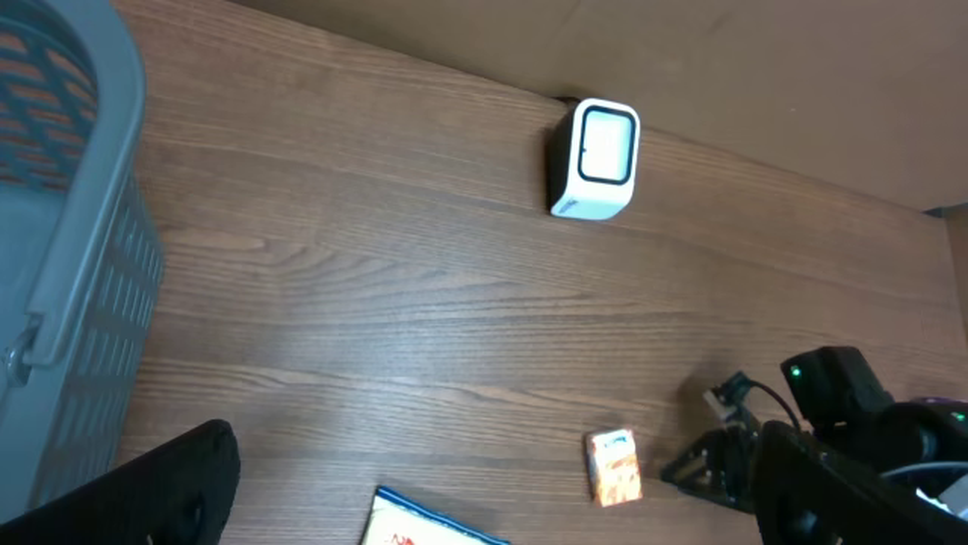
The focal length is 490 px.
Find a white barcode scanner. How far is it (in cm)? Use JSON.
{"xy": [593, 144], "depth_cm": 55.4}
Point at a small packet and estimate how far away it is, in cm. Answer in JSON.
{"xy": [613, 460], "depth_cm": 55.1}
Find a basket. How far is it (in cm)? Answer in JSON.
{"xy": [79, 235], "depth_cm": 20.1}
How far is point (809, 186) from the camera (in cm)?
80.9
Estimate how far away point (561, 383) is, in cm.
56.7
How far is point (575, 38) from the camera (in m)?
0.546
